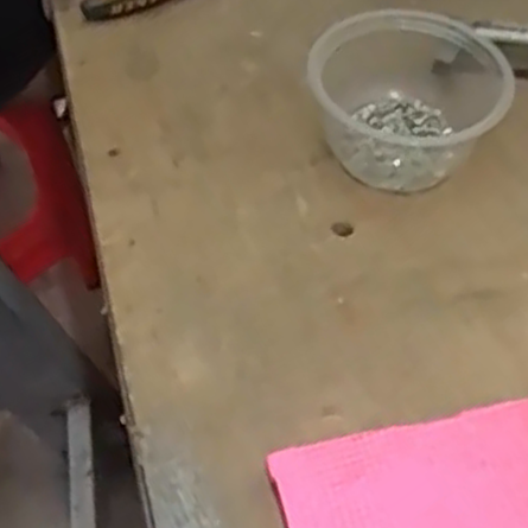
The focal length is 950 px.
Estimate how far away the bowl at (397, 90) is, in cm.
57.8
